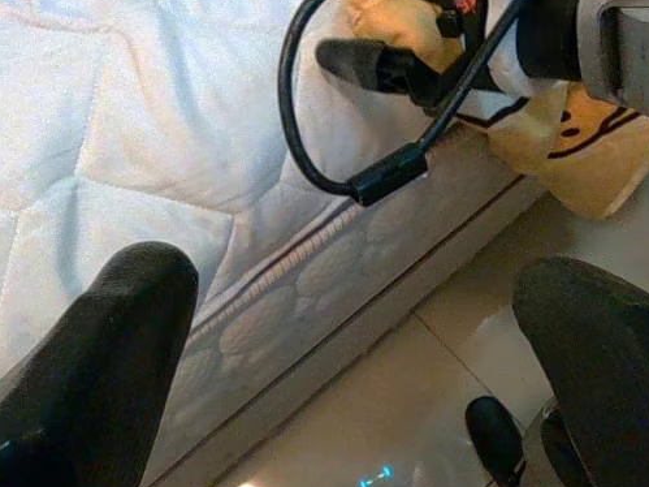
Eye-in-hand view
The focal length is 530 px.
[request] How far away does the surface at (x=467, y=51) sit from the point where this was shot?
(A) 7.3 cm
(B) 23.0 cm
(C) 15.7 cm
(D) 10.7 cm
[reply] (B)
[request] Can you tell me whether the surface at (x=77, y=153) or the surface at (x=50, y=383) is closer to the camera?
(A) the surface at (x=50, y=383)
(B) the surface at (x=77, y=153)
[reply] (A)
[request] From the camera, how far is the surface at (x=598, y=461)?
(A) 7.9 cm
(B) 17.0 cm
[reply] (A)
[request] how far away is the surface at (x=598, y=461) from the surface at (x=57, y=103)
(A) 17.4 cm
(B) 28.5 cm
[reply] (B)
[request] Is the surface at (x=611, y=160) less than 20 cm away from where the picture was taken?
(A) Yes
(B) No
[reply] (B)
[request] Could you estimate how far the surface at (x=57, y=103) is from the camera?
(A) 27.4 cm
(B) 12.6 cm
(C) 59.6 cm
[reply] (A)
